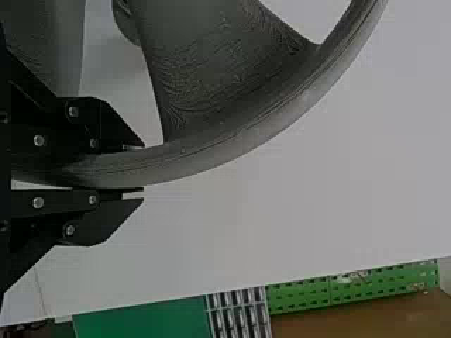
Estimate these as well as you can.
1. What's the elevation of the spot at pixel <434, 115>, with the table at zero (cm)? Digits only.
0.0
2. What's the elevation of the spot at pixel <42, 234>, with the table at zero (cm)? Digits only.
23.7
